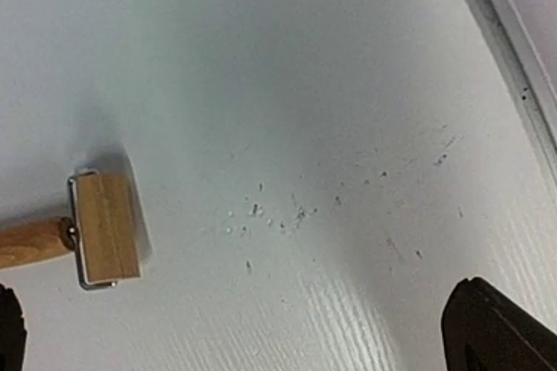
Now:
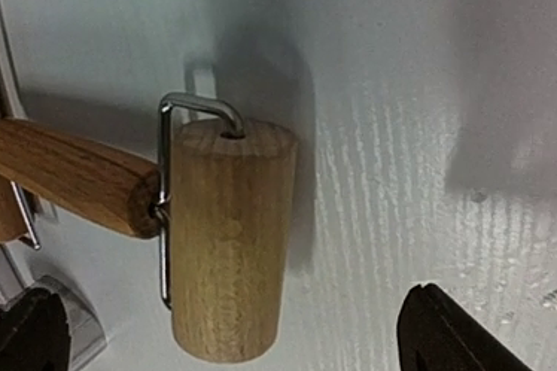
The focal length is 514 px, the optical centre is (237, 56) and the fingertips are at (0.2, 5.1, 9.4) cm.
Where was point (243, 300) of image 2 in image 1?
[116, 238]
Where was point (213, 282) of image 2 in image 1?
[102, 230]
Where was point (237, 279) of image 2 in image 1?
[112, 227]
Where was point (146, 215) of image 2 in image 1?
[66, 235]
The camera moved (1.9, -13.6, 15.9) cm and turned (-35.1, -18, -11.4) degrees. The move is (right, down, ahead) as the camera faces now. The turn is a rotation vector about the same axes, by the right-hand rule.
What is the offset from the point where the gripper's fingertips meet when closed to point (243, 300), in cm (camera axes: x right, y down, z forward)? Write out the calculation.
In image 1: (116, 238)
Lens distortion: large, but it mostly cancels out here
Corrected for the turn = (116, 238) rotated by (35.1, 18, 11.4) degrees = (284, -99)
Disparity in y = -99 − 300 = -399 px
Pixels from centre = -99 − 56 = -155 px
Depth = (focal length × move down − pixels from centre × move ahead) ÷ disparity = (514 × (-13.6) − (-155) × 15.9) ÷ (-399) = (-6990.4 − (-2464.5)) ÷ (-399) = -4525.9 ÷ (-399) = 11.3 cm
Right of the camera ≈ 0.1 cm
Down from the camera ≈ 5.8 cm
Offset = (right, down, depth) − fingertips = (0.1, 5.8, 11.3) − (0.2, 5.1, 9.4) = (-0.1, 0.7, 1.9) cm
Between the fingers? maybe
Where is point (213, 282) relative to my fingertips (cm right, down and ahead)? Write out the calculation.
In image 1: (102, 230)
Lens distortion: large, but it mostly cancels out here
Corrected for the turn = (102, 230) rotated by (35.1, 18, 11.4) degrees = (272, -109)
Disparity in y = -109 − 282 = -391 px
Pixels from centre = -109 − 56 = -165 px
Depth = (focal length × move down − pixels from centre × move ahead) ÷ disparity = (514 × (-13.6) − (-165) × 15.9) ÷ (-391) = (-6990.4 − (-2623.5)) ÷ (-391) = -4366.9 ÷ (-391) = 11.2 cm
Right of the camera ≈ -0.6 cm
Down from the camera ≈ 5.3 cm
Offset = (right, down, depth) − fingertips = (-0.6, 5.3, 11.2) − (0.2, 5.1, 9.4) = (-0.8, 0.2, 1.8) cm
Between the fingers? no
